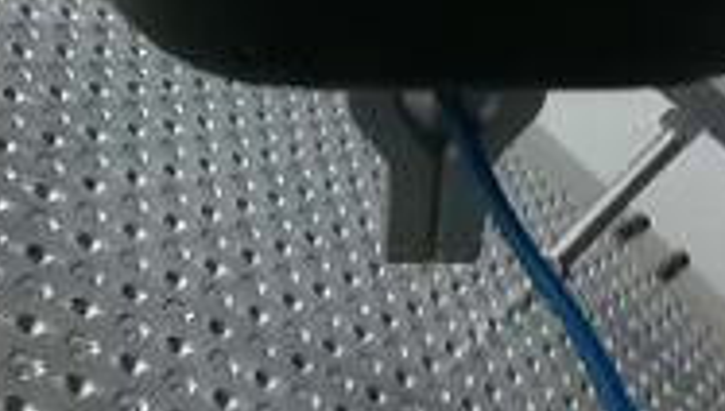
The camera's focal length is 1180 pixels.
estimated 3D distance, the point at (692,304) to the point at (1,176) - 394 millimetres
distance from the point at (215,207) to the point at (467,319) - 110 millimetres
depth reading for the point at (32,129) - 355 millimetres
